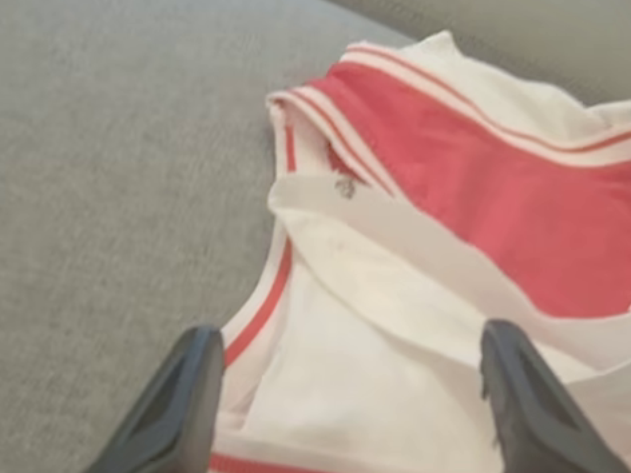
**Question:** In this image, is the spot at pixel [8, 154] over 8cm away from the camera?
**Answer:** Yep.

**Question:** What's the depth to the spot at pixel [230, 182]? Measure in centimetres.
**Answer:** 21.8cm or so.

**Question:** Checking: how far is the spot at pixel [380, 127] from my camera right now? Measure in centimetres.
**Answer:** I'd say 26.8cm.

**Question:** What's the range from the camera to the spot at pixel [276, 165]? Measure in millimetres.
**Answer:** 234mm, roughly.

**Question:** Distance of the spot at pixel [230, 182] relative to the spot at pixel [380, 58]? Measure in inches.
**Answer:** About 4.4in.

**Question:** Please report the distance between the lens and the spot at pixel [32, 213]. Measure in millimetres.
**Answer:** Close to 181mm.

